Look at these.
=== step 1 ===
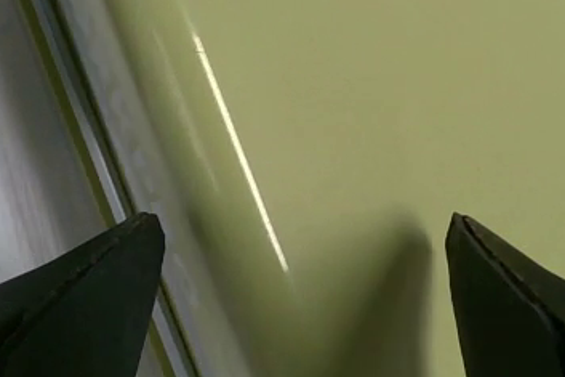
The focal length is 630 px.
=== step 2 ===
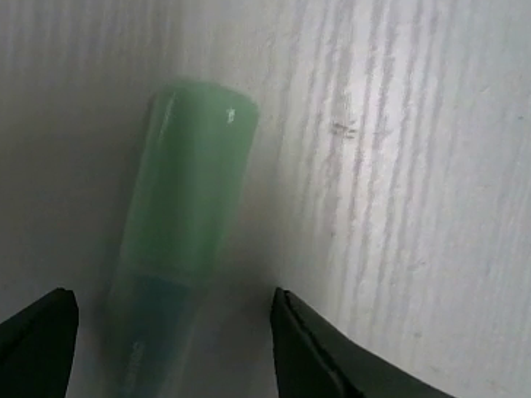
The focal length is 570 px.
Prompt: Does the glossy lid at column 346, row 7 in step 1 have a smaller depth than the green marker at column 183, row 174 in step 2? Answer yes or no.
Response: no

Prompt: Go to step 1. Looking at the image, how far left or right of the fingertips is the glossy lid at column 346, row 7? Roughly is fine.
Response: right by 1 centimeter

